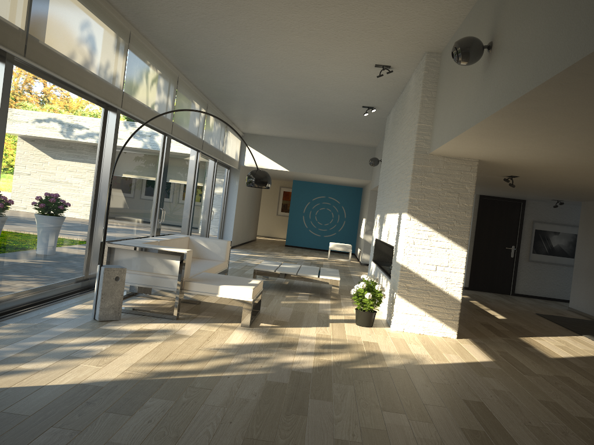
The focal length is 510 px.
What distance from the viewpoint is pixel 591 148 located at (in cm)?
415

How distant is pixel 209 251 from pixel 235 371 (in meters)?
3.50

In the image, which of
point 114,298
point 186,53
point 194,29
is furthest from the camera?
point 186,53

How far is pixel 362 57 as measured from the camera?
604cm

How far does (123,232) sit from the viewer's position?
6.55 metres

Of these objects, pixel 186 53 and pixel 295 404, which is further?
pixel 186 53

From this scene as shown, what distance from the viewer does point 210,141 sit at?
10159 millimetres

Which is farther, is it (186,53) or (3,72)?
(186,53)

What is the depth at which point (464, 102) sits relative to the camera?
4.21 meters

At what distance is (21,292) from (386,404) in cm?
335

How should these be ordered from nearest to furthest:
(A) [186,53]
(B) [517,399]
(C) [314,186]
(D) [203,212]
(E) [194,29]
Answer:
(B) [517,399] < (E) [194,29] < (A) [186,53] < (D) [203,212] < (C) [314,186]

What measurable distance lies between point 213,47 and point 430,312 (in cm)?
406

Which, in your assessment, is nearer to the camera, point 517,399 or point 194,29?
point 517,399

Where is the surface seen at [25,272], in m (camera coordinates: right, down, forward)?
(-2.45, 0.51, 4.64)

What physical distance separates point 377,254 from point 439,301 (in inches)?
128

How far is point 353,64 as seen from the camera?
635 centimetres

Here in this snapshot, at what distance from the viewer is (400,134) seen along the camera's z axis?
6970 mm

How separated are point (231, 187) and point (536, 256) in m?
7.43

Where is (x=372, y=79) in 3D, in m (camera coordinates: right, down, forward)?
(1.02, -1.84, 6.92)

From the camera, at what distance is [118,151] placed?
610 cm

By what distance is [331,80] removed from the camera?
7.20m

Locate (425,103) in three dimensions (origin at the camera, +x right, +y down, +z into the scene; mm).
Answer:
(1392, -1220, 5572)

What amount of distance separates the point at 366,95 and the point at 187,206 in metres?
3.80
